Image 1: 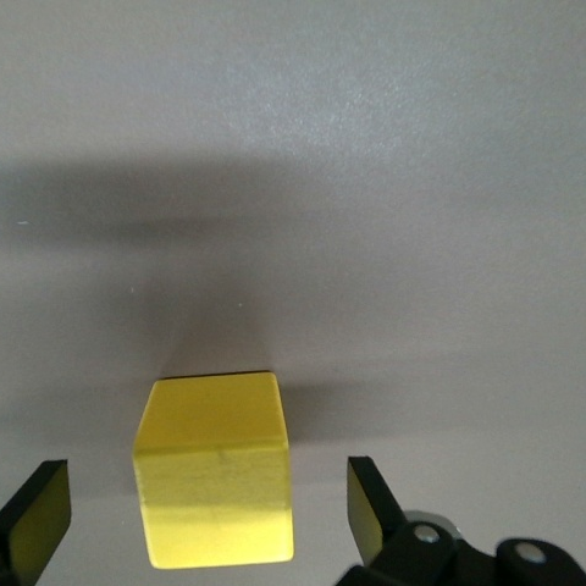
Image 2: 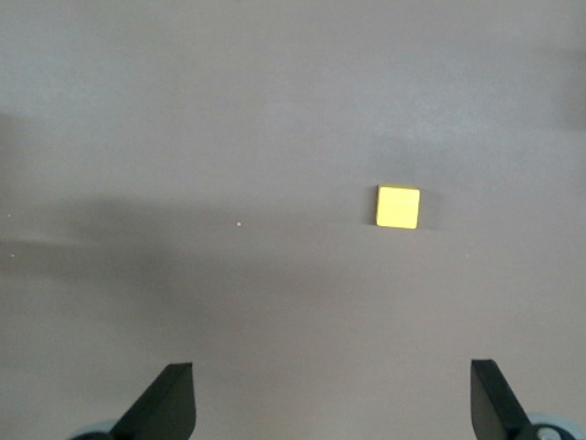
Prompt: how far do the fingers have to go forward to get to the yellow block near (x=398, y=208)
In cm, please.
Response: About 42.5 centimeters.

